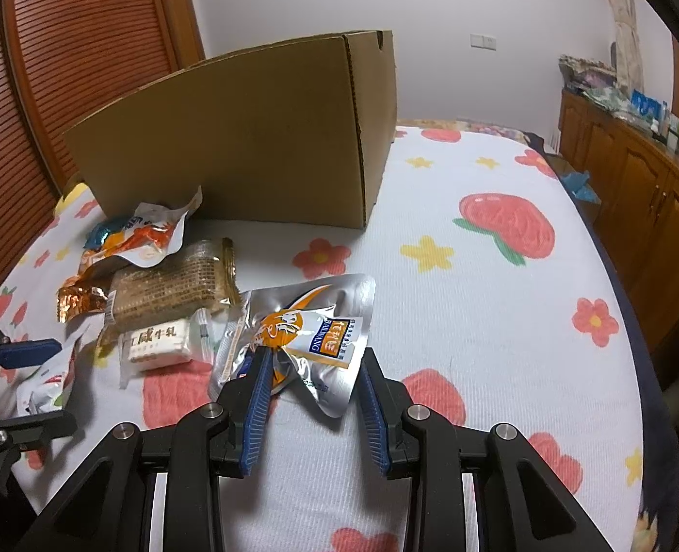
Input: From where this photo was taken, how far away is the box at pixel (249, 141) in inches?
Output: about 6.3 inches
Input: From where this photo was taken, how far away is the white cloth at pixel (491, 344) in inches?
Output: about 5.0 inches
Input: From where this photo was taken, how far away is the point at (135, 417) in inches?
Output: about 4.4 inches
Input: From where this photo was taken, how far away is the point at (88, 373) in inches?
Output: about 5.2 inches
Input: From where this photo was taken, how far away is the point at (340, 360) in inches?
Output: about 4.2 inches
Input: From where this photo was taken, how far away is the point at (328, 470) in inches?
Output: about 3.8 inches
